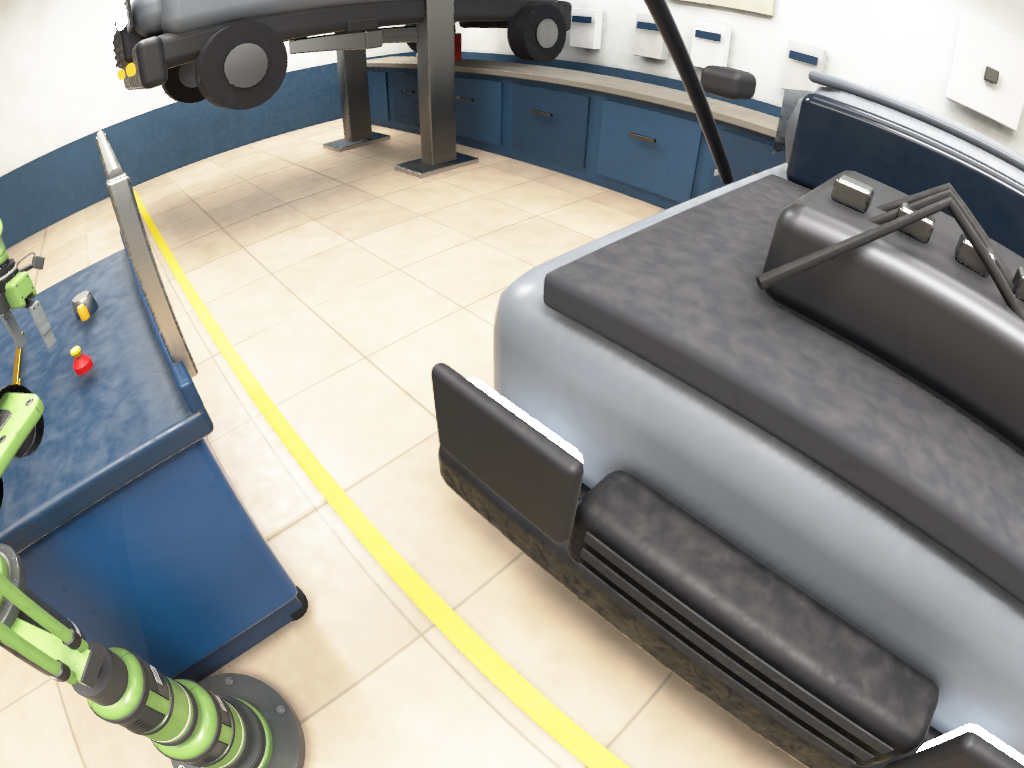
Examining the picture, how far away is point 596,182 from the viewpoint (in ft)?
13.58

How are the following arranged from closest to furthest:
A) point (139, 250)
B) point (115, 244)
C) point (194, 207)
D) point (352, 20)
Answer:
point (139, 250) < point (352, 20) < point (115, 244) < point (194, 207)

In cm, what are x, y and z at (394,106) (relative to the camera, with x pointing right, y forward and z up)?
(-146.8, 555.9, 346.8)

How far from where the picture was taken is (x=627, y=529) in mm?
870

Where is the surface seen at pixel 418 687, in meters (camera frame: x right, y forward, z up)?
(-0.257, 1.203, -0.834)

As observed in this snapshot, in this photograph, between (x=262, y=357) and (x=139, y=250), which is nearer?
(x=139, y=250)

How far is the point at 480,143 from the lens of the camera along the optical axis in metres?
4.91

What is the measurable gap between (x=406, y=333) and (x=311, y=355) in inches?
18.76

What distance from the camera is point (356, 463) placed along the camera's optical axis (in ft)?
5.92

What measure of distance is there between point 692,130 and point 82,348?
147.68 inches

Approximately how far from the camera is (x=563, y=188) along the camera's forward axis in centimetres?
405.0

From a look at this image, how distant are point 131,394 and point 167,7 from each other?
3.13 meters

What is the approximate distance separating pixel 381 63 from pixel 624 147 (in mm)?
3598

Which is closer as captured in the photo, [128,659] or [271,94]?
[128,659]

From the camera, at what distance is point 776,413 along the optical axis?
0.70m

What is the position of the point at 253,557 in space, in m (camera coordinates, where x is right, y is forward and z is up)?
(-0.622, 1.060, -0.417)

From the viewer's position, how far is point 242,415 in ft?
6.46

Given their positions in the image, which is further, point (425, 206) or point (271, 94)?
point (425, 206)

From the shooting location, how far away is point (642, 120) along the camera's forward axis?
3.48m

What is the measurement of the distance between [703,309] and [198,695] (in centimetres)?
134.3

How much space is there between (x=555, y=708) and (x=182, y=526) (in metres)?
1.03

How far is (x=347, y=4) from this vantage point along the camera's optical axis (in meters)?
2.98

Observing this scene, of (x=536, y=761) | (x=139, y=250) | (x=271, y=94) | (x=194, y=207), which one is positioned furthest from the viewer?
(x=194, y=207)
